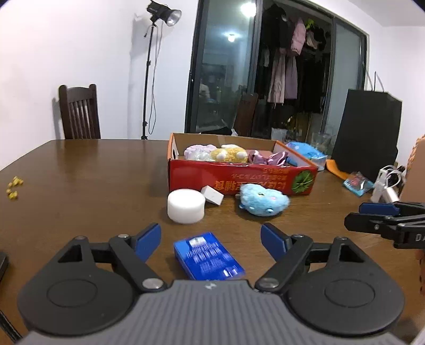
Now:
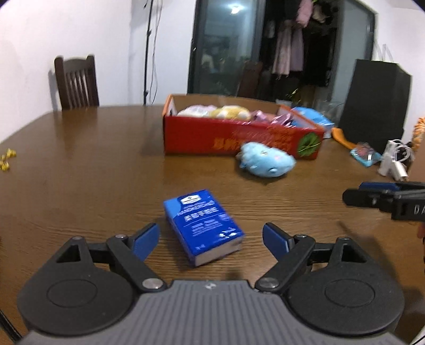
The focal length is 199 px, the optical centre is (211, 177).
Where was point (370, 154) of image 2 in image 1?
[362, 183]
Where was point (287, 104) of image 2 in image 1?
[283, 132]
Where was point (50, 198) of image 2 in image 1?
[63, 233]
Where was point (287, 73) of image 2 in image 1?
[282, 101]
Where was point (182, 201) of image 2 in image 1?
[191, 243]
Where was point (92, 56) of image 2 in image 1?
[94, 86]
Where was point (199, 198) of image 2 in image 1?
[205, 241]
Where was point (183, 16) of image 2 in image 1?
[182, 46]
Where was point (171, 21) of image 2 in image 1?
[170, 51]
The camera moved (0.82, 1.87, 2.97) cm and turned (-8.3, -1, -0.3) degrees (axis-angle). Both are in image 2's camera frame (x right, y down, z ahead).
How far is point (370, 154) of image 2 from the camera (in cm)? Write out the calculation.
In image 1: (362, 183)
Lens distortion: too large to triangulate
Estimated depth ≈ 42.3 cm
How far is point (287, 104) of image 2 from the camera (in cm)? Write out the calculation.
In image 1: (283, 132)
Lens distortion: too large to triangulate
Estimated depth ≈ 339.2 cm
